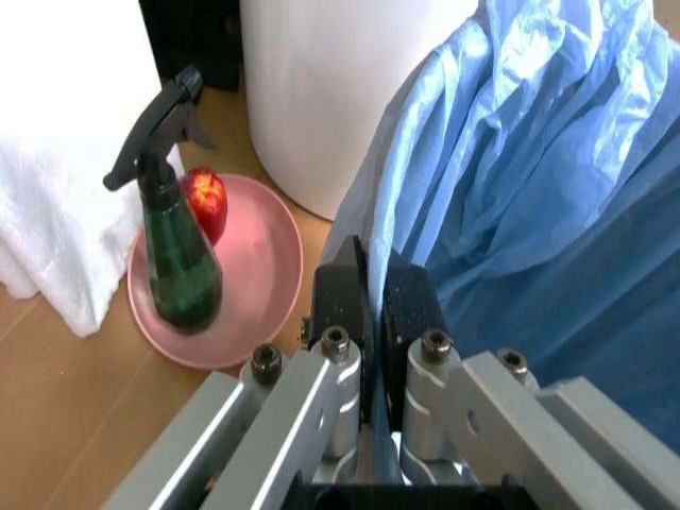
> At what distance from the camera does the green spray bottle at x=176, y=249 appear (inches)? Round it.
13
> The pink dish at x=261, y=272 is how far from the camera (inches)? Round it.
17
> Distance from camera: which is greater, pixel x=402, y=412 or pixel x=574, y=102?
pixel x=574, y=102
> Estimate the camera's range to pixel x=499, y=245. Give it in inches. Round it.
9
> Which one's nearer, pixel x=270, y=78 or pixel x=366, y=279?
pixel x=366, y=279
